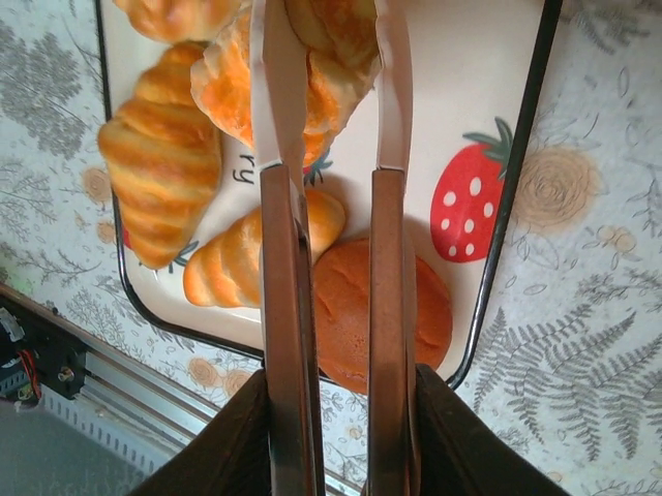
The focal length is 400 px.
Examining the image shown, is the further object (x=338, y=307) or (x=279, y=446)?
(x=338, y=307)

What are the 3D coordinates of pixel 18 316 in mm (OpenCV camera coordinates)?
(-306, 63, 388)

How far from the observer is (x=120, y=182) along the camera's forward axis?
24.1 cm

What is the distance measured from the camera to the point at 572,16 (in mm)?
187

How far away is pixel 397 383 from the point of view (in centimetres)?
7.7

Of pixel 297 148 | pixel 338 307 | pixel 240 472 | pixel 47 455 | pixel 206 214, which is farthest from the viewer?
pixel 47 455

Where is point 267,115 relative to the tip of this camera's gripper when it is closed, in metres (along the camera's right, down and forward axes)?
(-0.018, -0.065, 0.001)

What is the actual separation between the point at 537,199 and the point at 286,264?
0.179 metres

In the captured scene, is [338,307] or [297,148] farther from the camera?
[338,307]

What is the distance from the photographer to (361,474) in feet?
1.032

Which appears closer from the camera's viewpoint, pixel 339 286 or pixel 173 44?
pixel 339 286

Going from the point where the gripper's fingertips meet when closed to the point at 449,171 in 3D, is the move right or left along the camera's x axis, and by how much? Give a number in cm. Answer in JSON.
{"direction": "right", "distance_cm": 6.2}

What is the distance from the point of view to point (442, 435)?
0.210 ft

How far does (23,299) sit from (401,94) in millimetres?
447

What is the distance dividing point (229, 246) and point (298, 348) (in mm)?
179

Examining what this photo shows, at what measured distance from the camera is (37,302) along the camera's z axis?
39.1 cm

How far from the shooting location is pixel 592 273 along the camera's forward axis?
216 millimetres

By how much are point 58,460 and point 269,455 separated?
51.6cm

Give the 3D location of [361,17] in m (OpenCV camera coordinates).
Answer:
(0.009, -0.076, 0.129)

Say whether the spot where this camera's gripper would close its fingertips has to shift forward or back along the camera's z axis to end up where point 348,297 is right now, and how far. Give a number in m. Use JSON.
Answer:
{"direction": "forward", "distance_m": 0.119}

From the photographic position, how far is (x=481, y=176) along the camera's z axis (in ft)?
0.707

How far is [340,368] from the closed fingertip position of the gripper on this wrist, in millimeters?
135

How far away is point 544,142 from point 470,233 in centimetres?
5.9

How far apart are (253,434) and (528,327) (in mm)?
211

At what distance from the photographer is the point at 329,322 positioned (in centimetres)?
22.1

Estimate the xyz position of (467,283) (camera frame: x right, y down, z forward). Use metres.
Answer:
(0.079, 0.019, 0.235)

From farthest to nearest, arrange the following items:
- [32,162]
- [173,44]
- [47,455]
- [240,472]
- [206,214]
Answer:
1. [47,455]
2. [32,162]
3. [206,214]
4. [173,44]
5. [240,472]
